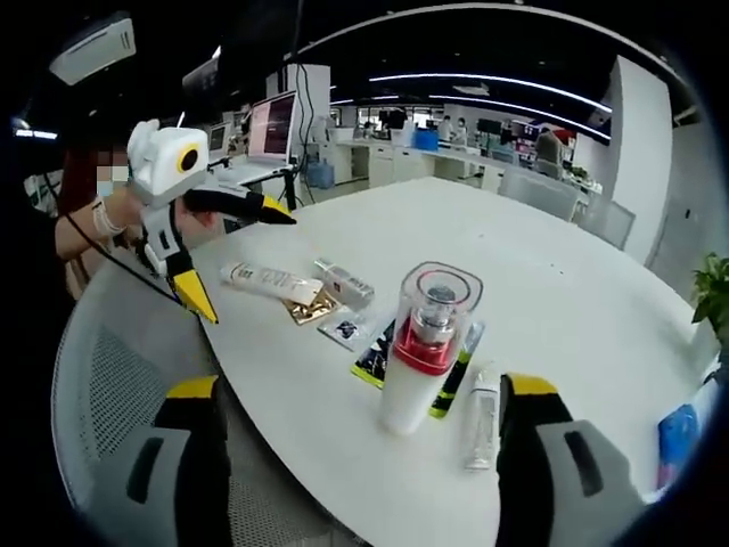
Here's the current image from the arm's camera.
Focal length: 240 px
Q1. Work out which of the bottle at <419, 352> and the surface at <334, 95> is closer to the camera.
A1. The bottle at <419, 352> is in front.

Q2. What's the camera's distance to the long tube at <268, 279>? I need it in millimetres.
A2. That's 357 millimetres.

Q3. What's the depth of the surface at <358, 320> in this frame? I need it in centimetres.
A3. It's roughly 31 centimetres from the lens.

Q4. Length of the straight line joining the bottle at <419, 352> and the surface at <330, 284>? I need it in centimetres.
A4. 26 centimetres

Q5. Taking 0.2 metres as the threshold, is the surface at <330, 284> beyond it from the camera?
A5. yes

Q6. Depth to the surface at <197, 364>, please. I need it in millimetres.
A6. Depth: 243 millimetres.

